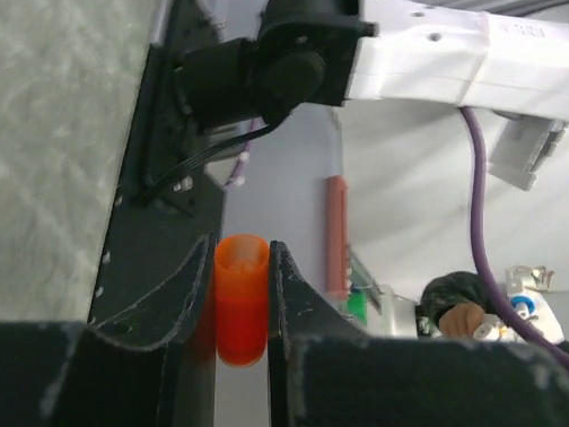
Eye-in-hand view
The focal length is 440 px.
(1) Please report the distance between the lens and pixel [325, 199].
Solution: 0.743 m
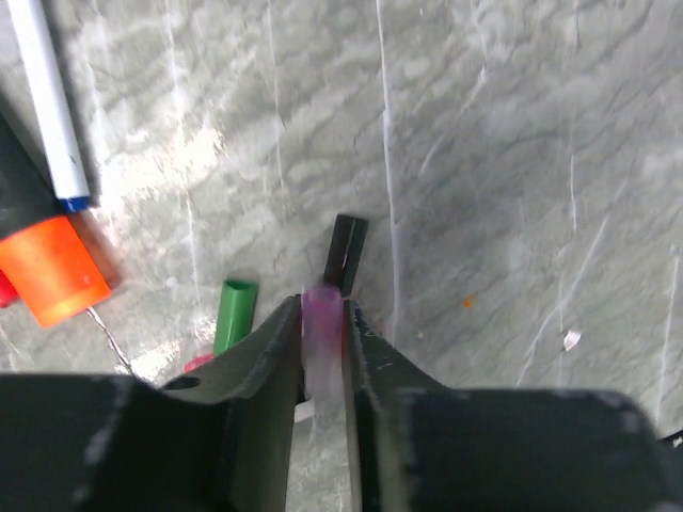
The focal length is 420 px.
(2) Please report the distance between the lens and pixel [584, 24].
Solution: 0.157 m
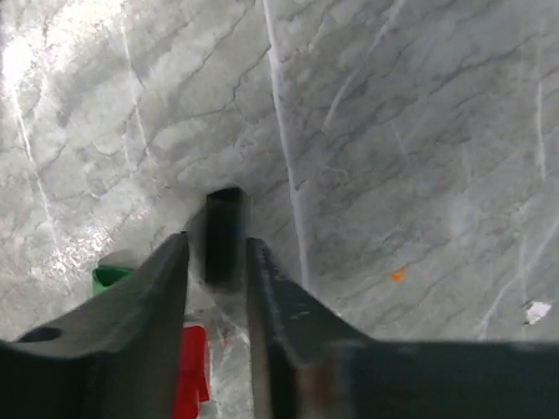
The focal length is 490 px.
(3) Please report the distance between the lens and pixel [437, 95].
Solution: 0.144 m
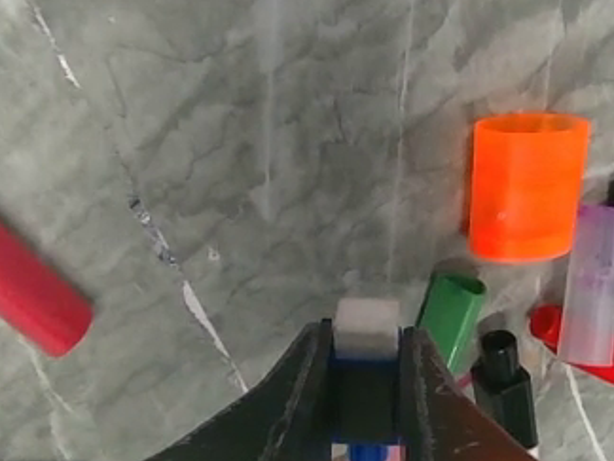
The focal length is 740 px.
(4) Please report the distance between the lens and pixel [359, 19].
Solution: 0.149 m
